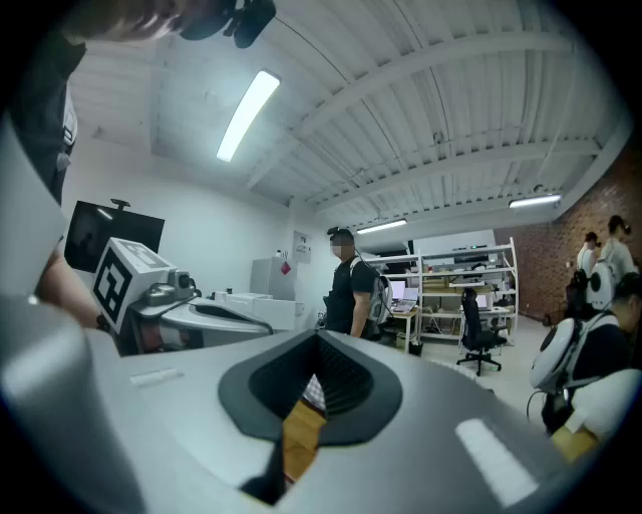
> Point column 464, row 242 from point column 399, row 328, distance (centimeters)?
246.7
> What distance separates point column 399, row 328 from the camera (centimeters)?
233.0
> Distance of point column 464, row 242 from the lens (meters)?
2.712
